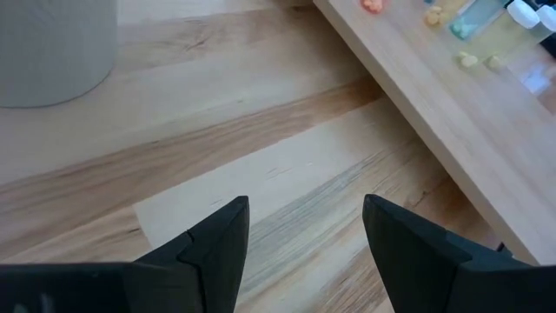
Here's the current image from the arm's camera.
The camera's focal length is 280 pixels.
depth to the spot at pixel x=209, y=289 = 0.065 meters
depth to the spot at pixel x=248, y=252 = 0.170 meters
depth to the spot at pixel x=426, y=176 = 0.256 meters
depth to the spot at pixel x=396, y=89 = 0.226 meters
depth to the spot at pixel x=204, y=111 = 0.201 meters
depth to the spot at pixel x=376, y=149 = 0.248 meters
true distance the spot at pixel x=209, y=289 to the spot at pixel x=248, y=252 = 0.108 meters
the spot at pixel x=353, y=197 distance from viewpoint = 0.216 meters
